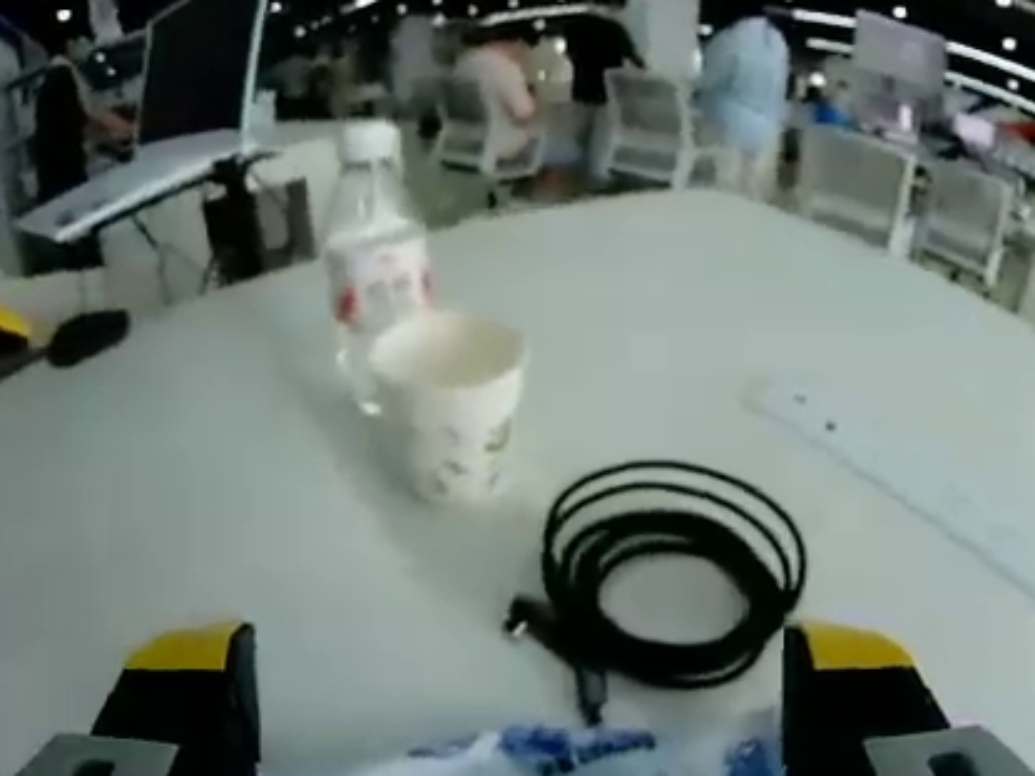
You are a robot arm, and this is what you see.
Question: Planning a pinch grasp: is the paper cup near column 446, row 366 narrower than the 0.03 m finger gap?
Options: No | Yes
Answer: No

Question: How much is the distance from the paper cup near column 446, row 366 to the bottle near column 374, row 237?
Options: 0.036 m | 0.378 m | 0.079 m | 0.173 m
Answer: 0.079 m

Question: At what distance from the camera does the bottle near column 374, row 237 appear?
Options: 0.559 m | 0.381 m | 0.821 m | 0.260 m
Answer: 0.260 m

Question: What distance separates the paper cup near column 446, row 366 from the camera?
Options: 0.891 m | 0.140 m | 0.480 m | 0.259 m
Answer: 0.259 m

